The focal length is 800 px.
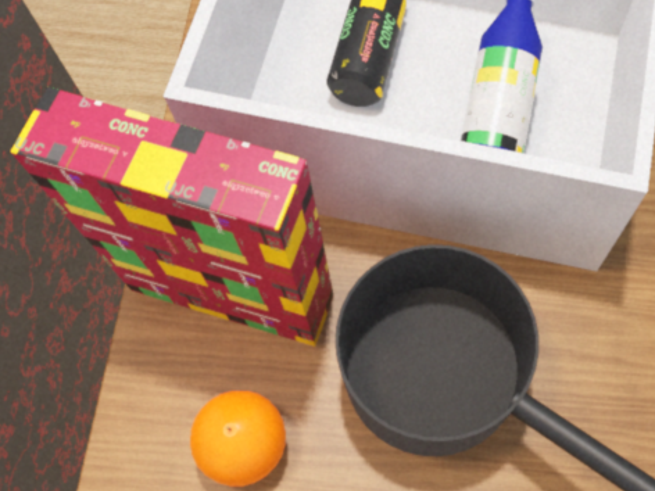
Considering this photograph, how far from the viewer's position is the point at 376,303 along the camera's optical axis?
0.764 metres

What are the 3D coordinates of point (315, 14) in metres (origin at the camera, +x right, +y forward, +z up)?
(-0.012, 0.917, 0.259)

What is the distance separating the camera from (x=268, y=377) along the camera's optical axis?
757 mm

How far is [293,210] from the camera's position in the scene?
1.790ft

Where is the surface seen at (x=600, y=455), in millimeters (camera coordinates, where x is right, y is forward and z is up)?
(210, 599, -162)

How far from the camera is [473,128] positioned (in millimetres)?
758

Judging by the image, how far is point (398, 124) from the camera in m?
0.853

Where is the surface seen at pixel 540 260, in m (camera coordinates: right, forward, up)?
(0.211, 0.782, -0.014)

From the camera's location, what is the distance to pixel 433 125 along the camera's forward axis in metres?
0.849

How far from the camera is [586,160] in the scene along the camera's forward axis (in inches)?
32.26

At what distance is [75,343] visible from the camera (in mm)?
1515

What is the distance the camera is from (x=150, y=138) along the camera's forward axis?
21.89 inches
